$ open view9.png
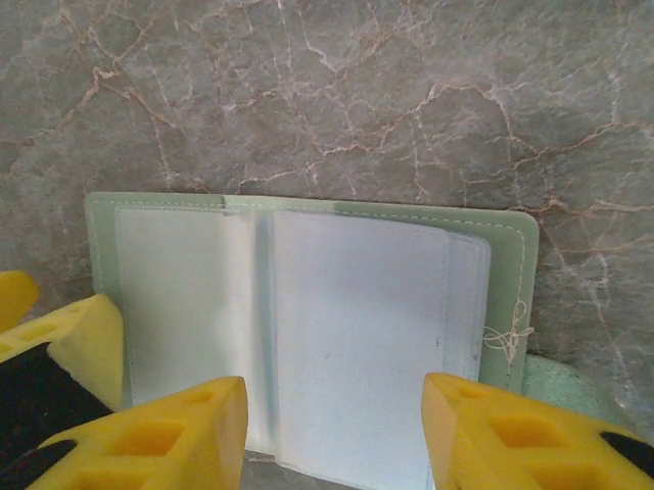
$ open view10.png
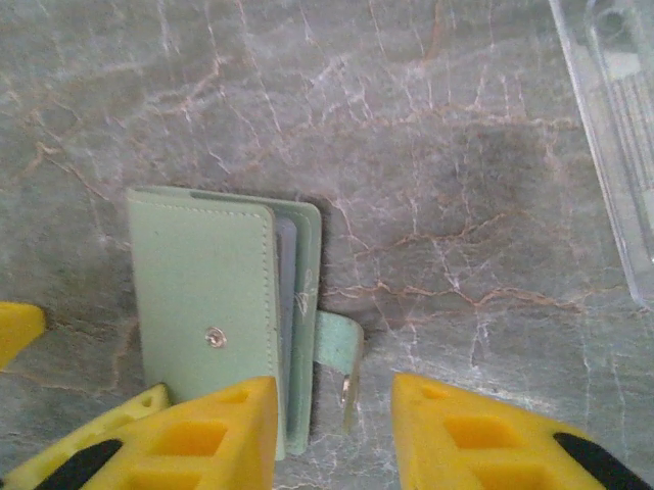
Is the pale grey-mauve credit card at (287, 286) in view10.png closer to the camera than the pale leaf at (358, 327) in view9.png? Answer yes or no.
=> no
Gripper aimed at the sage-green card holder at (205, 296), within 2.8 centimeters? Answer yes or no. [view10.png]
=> no
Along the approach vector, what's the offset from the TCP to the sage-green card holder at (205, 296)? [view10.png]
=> 5.7 centimeters
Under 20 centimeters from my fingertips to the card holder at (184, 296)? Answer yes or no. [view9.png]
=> yes
